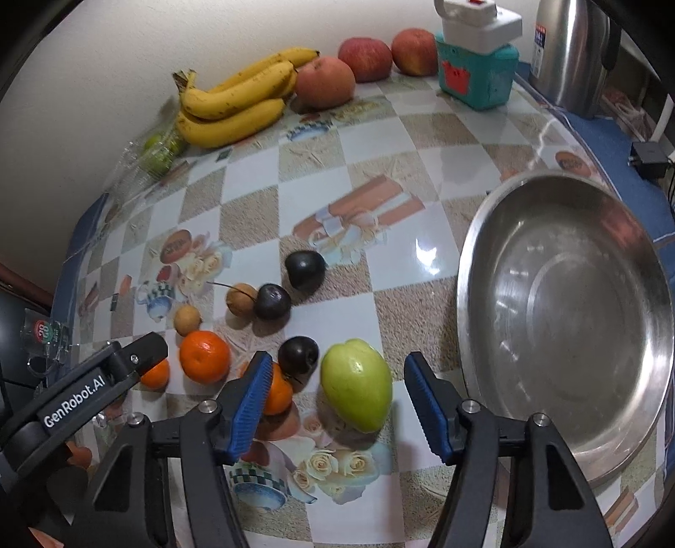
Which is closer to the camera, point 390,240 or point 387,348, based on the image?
point 387,348

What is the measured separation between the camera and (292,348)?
0.151 m

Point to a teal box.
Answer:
[477, 76]

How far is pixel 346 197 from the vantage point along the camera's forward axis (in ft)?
0.664

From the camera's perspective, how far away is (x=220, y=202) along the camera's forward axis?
0.240 metres

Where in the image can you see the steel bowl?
(565,321)

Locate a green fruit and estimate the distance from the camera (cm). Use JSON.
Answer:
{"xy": [357, 390], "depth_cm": 12.2}

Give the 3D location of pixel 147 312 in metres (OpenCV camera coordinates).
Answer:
(-0.205, 0.025, 0.225)

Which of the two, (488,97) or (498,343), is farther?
(488,97)

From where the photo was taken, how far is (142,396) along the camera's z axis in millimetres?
195

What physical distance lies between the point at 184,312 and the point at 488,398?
0.221 m

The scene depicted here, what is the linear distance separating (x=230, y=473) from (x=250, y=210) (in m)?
0.227

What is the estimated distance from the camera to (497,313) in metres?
0.145

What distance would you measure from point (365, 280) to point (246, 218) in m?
0.129

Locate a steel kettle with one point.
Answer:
(570, 51)

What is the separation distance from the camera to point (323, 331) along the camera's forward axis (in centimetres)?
17.3

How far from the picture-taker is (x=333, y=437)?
0.483 feet

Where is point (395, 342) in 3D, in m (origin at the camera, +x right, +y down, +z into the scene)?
(0.038, 0.033, 0.159)

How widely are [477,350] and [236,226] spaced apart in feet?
0.714

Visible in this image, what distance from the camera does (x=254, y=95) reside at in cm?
23.3

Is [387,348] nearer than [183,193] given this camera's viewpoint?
Yes
